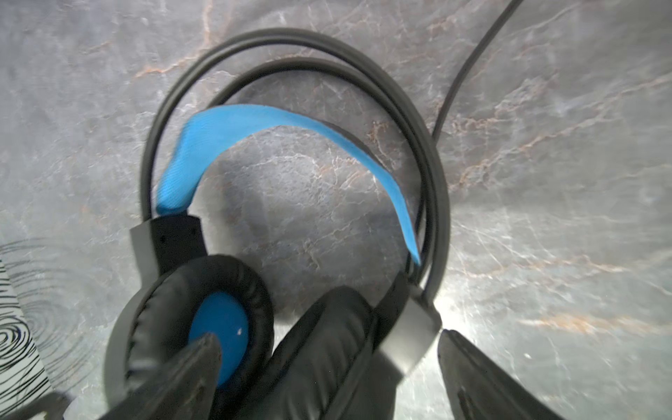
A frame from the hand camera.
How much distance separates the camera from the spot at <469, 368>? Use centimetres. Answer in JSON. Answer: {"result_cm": 7.4}
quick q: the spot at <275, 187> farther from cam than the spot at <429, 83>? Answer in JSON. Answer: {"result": true}
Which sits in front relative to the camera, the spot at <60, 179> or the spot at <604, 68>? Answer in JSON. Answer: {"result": "spot at <604, 68>"}
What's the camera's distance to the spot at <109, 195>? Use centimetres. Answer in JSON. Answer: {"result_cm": 23.9}
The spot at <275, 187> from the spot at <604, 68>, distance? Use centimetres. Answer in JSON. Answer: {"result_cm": 17.7}
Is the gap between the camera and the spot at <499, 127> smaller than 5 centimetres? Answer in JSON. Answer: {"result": false}
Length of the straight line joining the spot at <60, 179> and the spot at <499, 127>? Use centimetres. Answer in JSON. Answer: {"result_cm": 41.1}
